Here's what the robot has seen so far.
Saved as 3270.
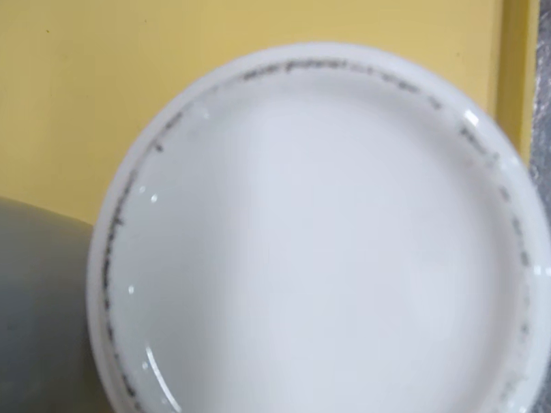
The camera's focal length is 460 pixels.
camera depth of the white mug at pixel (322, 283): 7.5 cm
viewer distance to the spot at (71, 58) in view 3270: 18.1 cm
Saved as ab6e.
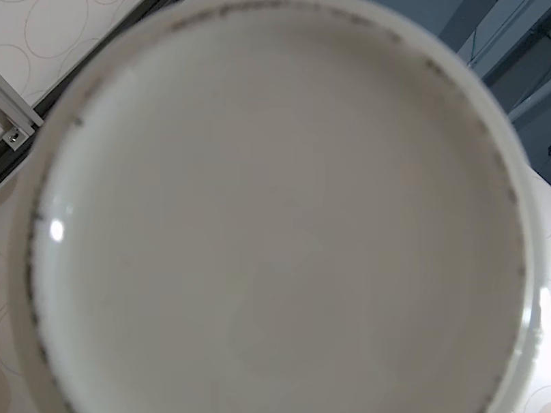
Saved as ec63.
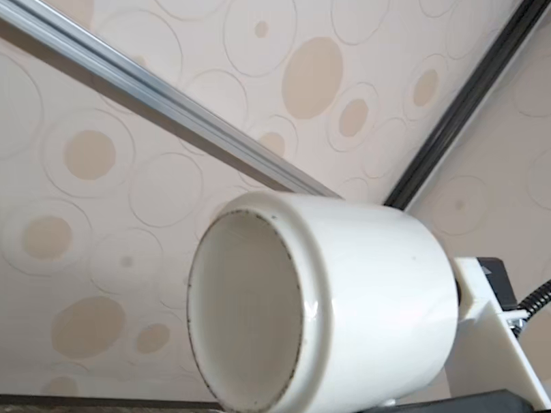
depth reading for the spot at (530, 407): 19.8 cm
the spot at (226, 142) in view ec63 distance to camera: 59.2 cm
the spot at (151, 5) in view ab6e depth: 76.8 cm
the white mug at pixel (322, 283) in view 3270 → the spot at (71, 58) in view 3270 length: 15.0 cm
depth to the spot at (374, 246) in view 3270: 7.6 cm
